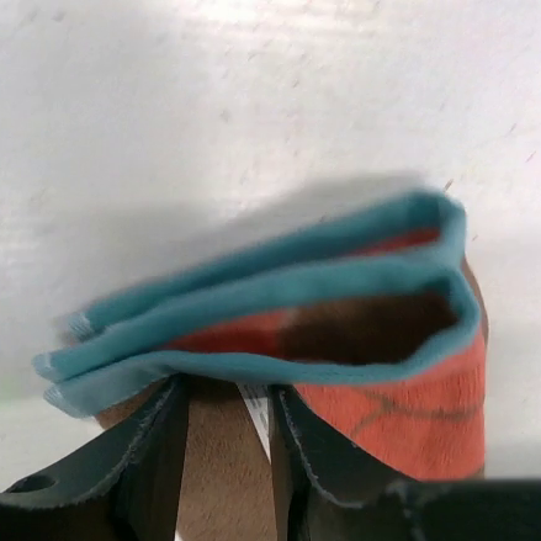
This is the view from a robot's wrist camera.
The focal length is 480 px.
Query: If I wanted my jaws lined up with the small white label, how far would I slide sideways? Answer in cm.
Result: Right: 0.8 centimetres
